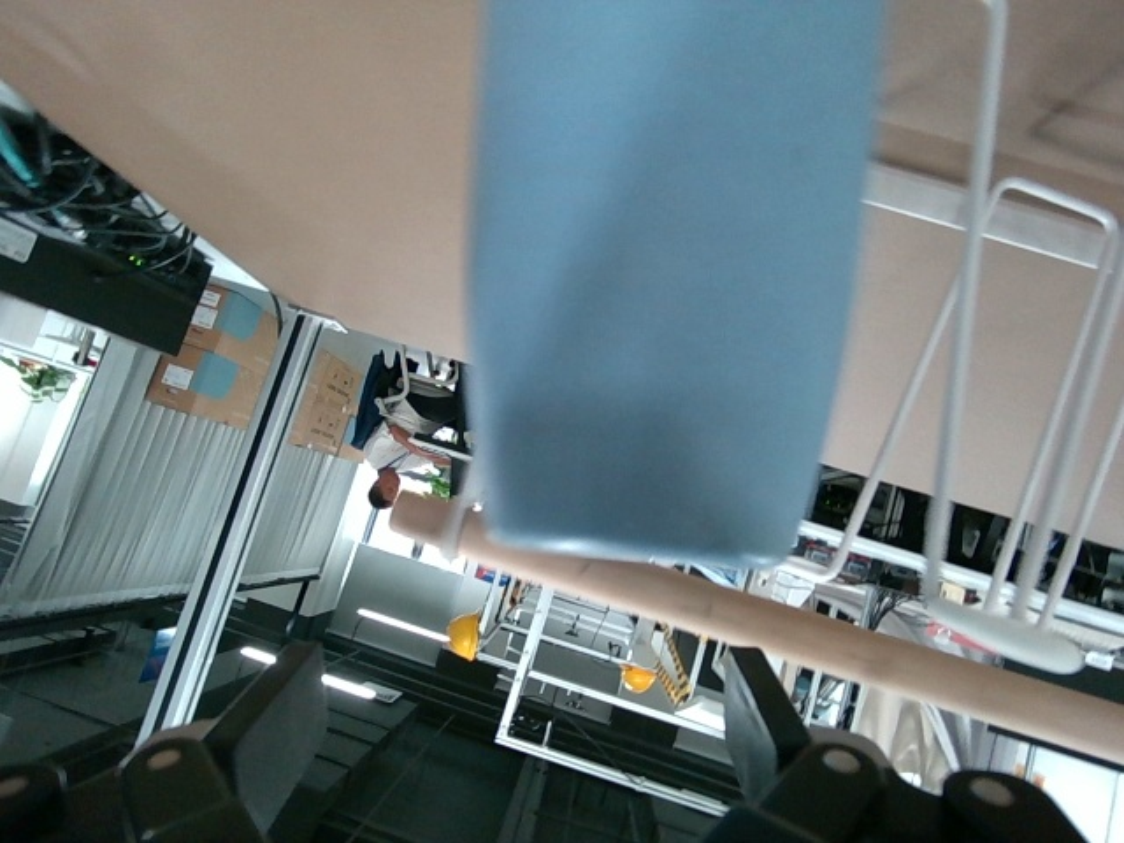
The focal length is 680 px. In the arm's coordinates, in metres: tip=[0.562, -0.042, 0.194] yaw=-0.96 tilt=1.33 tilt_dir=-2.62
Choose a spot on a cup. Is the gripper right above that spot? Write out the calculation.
Cup: pixel (678, 281)
Going straight down, the gripper lands at: (558, 577)
Offset right in the image ≈ 0.005 m
Offset up in the image ≈ 0.056 m
Image right, in the arm's axes = (cos(yaw), sin(yaw)) = (cos(-0.96), sin(-0.96)) = (0.574, -0.819)
Image up, in the arm's axes = (-sin(yaw), cos(yaw)) = (0.819, 0.574)
Move = offset right * image right + offset up * image up = 0.005 * (0.574, -0.819) + 0.056 * (0.819, 0.574) = (0.049, 0.028) m
Goal = tip + move = (0.562, -0.042) + (0.049, 0.028) = (0.611, -0.014) m
Distance to move = sqrt(0.049^2 + 0.028^2) = 0.056 m
Lined up (within 0.02 m)? 0.056 >= 0.02, so no
